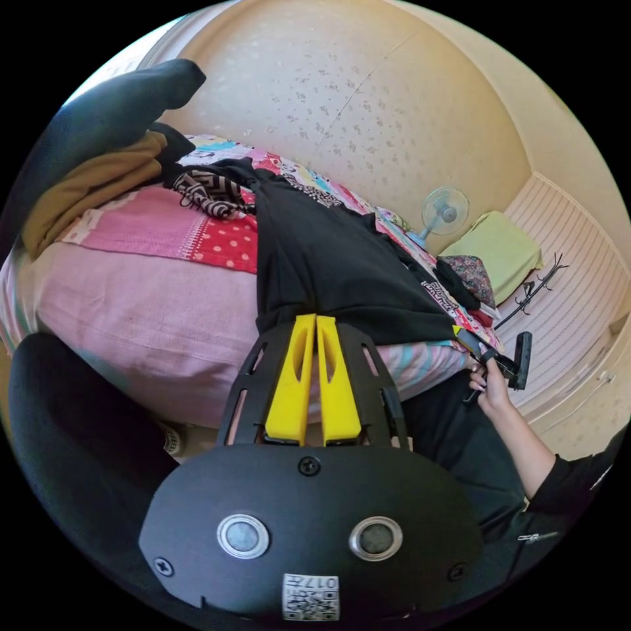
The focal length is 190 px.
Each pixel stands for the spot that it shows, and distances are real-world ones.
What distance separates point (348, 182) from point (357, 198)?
268 mm
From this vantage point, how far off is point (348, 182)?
1431 mm
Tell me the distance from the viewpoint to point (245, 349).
159 mm
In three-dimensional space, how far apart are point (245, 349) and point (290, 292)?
72 mm
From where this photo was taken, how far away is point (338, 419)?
66 mm
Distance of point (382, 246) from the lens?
535 mm
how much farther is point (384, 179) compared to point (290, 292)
1232 mm
